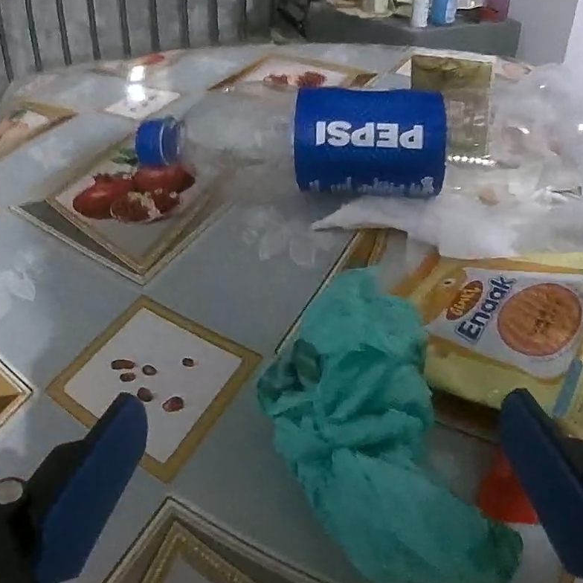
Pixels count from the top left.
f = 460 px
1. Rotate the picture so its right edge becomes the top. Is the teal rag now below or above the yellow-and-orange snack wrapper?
below
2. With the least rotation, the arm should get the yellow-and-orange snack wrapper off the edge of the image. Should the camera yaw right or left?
left
